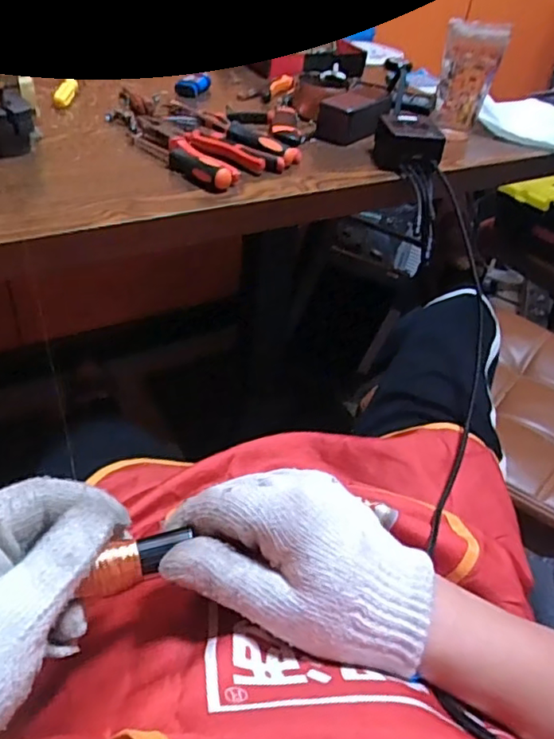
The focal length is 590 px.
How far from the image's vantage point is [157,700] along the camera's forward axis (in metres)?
0.258

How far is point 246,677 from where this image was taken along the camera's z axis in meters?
0.273

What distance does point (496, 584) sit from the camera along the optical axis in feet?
1.562

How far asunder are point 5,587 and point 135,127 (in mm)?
645

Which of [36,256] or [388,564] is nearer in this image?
[388,564]

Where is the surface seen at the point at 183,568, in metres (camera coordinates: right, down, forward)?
(-0.045, 0.097, 0.285)

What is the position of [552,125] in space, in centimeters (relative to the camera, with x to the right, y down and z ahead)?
(43.4, -38.4, 92.1)

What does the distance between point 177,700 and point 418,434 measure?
1.324 feet

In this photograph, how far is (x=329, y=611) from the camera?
0.280 meters

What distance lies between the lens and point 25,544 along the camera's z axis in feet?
0.926

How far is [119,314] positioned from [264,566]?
983 millimetres

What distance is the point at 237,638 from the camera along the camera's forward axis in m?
0.293

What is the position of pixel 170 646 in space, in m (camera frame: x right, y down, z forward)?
(-0.054, 0.142, 0.300)

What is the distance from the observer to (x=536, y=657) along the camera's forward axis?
1.004 ft

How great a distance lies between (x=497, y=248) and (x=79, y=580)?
4.390 feet

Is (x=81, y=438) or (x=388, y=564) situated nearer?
(x=388, y=564)

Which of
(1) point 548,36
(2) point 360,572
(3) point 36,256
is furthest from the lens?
(1) point 548,36

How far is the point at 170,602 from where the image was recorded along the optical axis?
0.340 metres

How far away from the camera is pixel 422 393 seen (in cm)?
70.1

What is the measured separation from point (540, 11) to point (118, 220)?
1553mm

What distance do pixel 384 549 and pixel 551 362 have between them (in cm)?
77.1

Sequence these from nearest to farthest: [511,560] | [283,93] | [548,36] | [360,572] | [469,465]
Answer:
[360,572] → [511,560] → [469,465] → [283,93] → [548,36]

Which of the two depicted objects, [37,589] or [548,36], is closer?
[37,589]
